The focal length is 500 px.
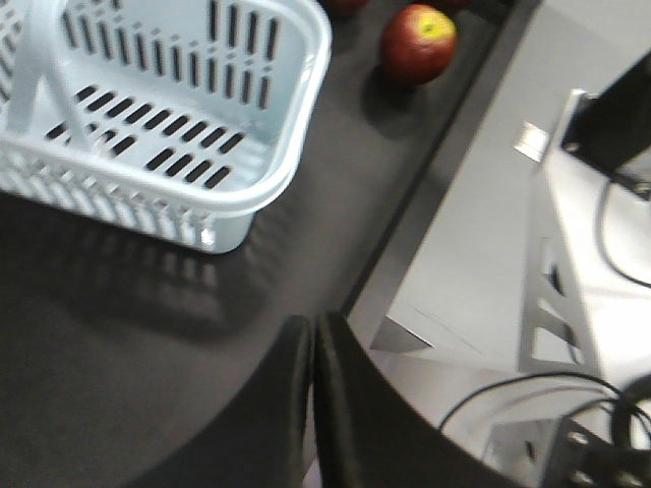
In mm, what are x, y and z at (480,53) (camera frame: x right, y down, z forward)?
(179, -178, 541)

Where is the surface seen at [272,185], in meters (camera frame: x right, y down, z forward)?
(-0.022, -0.020, 0.281)

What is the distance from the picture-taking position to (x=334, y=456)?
2.87 inches

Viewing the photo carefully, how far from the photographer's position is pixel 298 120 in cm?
31.1

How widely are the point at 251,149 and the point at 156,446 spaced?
0.238 m

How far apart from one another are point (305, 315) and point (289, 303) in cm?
1.5

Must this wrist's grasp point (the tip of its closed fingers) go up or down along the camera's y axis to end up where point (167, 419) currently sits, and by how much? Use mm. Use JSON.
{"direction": "down", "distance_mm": 99}

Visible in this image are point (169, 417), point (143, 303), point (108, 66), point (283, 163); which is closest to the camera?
point (283, 163)

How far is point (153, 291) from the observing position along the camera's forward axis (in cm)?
36.5

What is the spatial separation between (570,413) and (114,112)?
459 millimetres

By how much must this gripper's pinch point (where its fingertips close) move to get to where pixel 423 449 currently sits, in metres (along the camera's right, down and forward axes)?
(0.014, 0.000, -0.054)

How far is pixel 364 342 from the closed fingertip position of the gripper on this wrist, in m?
0.255

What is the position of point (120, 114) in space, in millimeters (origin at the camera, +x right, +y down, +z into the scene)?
(-160, -89, 427)

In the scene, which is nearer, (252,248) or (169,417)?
(169,417)

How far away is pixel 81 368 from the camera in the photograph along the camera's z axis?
1.095 feet

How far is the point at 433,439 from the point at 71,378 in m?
0.320

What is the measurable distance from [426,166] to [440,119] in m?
0.072

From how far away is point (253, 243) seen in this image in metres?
0.400

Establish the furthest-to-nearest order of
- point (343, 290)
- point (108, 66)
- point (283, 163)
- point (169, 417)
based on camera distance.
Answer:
point (108, 66)
point (343, 290)
point (169, 417)
point (283, 163)

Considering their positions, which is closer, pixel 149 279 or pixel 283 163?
pixel 283 163

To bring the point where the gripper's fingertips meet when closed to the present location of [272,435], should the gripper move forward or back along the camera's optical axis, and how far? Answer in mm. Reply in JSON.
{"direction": "back", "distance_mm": 50}

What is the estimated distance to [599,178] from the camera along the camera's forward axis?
1.590ft

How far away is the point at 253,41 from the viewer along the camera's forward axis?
38.5cm

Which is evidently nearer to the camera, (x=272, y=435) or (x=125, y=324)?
(x=272, y=435)

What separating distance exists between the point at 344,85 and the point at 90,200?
26.2 centimetres

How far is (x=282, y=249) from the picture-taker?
0.403m

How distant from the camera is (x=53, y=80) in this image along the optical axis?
10.63 inches
